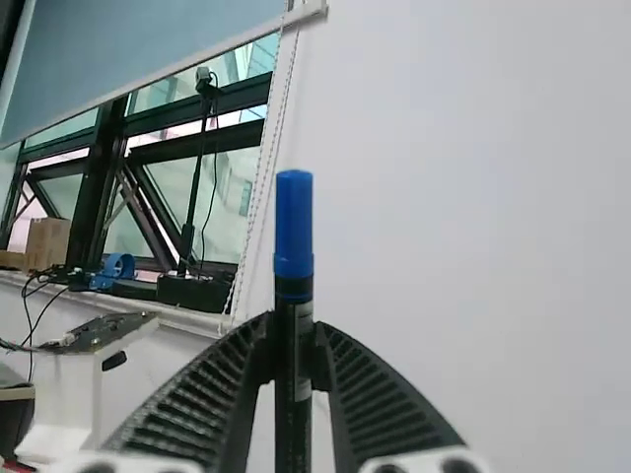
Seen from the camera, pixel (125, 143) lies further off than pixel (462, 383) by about 72 centimeters.
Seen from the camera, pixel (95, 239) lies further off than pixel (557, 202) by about 70 centimeters.
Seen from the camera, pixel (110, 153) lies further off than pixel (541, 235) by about 73 centimeters.
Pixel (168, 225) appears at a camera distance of 108 centimeters.
